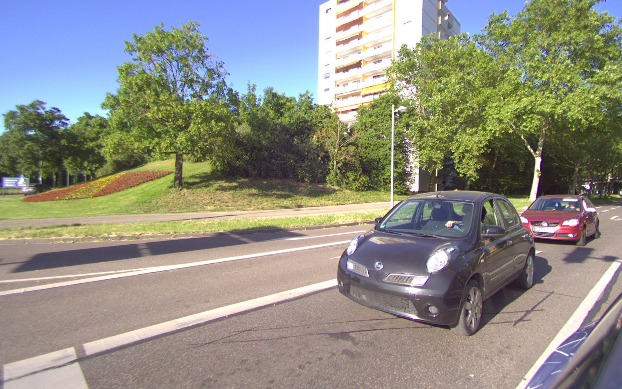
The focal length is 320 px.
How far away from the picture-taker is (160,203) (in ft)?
69.1

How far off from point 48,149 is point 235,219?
1059 inches

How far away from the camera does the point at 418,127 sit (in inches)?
1277

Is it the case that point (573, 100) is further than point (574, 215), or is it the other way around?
point (573, 100)

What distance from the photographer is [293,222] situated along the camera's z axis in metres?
13.5

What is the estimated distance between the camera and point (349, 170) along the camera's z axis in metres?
29.9

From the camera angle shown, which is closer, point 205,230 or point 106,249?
point 106,249

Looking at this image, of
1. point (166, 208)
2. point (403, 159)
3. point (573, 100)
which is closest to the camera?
point (166, 208)

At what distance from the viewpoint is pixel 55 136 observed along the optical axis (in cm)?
3117

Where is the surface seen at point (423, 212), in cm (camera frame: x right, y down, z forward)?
(199, 35, 550)

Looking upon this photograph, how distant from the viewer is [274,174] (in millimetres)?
27146

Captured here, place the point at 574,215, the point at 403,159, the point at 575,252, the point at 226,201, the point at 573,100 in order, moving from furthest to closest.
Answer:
1. the point at 403,159
2. the point at 573,100
3. the point at 226,201
4. the point at 574,215
5. the point at 575,252

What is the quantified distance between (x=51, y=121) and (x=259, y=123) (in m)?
21.4

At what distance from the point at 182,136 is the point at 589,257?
60.1 ft

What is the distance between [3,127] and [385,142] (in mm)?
35349

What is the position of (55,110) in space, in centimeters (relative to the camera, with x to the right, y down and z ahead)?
(-2430, -745, 3109)

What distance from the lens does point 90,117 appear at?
4759cm

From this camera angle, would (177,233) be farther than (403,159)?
No

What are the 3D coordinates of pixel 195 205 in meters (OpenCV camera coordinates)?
(-7.19, 0.90, 20.79)

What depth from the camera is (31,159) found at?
29.3 m

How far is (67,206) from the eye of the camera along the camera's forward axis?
68.0 ft

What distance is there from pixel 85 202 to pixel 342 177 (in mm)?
19774

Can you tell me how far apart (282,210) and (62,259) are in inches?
528
